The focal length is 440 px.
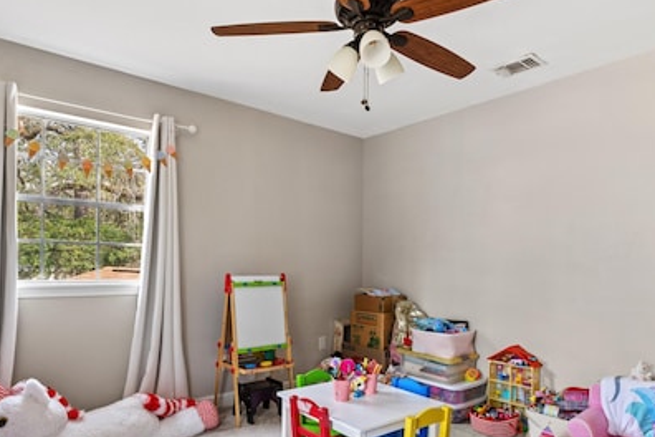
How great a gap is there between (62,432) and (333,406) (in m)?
1.67

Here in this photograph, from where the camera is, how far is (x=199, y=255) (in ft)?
12.6

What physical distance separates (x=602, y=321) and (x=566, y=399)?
2.02 feet

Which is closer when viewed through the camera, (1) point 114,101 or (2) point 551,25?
(2) point 551,25

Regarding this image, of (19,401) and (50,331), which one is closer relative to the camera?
(19,401)

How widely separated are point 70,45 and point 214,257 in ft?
5.83

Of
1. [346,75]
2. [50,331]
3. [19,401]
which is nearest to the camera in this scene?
[346,75]

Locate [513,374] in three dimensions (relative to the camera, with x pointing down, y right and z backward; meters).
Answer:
(1.25, 1.50, -3.34)

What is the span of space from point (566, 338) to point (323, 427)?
84.8 inches

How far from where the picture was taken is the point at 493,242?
371 centimetres

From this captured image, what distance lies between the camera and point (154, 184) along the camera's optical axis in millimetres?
3618

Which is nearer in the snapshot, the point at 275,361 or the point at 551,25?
the point at 551,25

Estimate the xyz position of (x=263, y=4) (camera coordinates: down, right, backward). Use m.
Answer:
(-1.16, -0.33, -2.64)

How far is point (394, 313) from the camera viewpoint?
431cm

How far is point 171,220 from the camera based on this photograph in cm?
361

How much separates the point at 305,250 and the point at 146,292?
1.57 m

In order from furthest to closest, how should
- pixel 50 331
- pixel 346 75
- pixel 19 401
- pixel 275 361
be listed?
pixel 275 361, pixel 50 331, pixel 19 401, pixel 346 75

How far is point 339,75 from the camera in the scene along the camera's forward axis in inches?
83.0

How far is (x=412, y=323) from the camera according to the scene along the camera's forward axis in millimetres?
4106

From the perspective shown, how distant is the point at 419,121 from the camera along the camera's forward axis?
445 cm

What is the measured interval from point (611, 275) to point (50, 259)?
3.97 m

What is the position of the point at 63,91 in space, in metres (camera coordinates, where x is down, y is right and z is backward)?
(-0.86, -1.82, -3.37)

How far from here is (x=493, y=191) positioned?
375 cm
